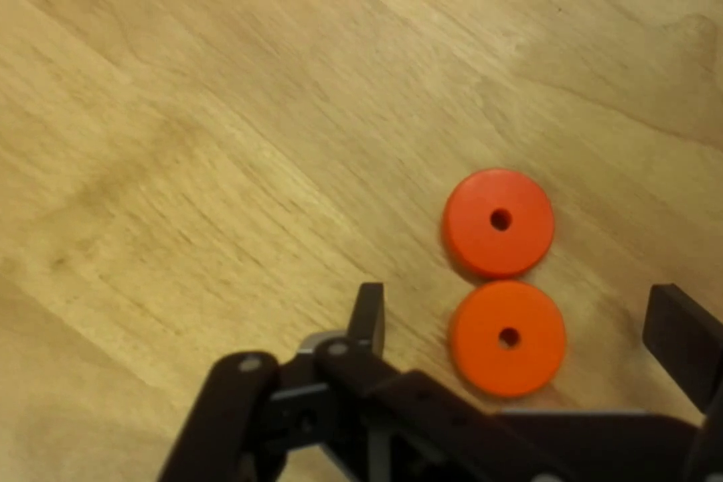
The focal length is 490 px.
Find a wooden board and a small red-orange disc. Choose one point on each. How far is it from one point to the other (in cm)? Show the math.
Wooden board: at (242, 139), depth ≈ 16.9 cm
Small red-orange disc: at (507, 330), depth ≈ 15.9 cm
Difference in the image plane ≈ 11.0 cm
Depth difference = 16.9 - 15.9 = 1.0 cm
Distance = sqrt(difference in the image plane^2 + depth difference^2) = sqrt(11.0^2 + 1.0^2) = 11.0 cm
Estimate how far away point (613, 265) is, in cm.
17.1
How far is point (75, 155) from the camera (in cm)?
16.5
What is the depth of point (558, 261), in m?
0.17
